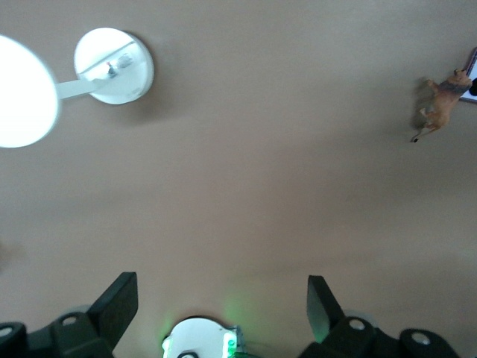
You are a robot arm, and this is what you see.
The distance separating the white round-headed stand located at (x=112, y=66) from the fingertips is 448 millimetres.
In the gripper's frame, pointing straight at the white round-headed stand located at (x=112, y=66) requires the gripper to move up.
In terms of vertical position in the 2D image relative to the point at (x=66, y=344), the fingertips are further up.
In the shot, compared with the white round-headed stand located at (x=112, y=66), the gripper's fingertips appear lower.
